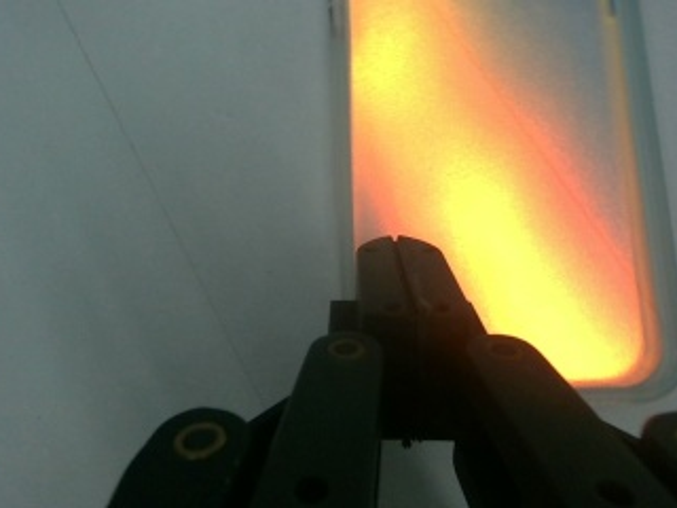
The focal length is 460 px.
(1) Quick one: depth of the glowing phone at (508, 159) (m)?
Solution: 0.12 m.
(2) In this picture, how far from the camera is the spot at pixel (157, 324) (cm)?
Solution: 12 cm.
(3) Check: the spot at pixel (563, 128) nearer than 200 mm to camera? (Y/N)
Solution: Y.
